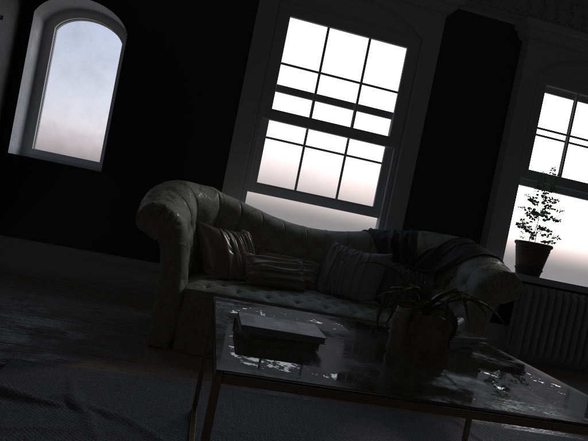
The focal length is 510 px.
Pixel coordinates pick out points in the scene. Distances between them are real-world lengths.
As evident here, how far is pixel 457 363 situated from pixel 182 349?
191 centimetres

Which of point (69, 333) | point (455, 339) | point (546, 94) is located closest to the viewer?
point (455, 339)

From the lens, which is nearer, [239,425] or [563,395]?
[563,395]

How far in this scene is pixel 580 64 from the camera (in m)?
5.40

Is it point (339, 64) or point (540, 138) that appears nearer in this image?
point (339, 64)

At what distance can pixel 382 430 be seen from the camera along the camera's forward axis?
268 centimetres

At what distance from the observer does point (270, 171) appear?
501 centimetres

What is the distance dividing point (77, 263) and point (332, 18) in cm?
338

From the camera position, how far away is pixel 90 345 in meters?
3.11

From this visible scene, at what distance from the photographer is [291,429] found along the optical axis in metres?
2.46

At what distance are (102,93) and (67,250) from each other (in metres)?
1.59

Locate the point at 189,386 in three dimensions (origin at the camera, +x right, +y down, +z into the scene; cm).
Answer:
(-57, 84, 276)

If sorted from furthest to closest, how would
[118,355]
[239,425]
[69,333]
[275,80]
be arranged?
[275,80], [69,333], [118,355], [239,425]

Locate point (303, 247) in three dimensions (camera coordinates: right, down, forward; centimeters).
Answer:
(8, 15, 442)

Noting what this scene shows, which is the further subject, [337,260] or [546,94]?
[546,94]

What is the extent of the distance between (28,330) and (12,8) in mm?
2925

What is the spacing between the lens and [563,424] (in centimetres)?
156

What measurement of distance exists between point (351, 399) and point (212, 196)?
2941 mm

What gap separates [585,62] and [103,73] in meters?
5.00

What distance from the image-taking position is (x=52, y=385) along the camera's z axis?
2414mm

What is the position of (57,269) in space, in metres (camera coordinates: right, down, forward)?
(-2.21, 0.36, 4.74)

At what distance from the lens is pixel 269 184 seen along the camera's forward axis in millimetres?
5012

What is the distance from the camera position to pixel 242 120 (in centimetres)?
483
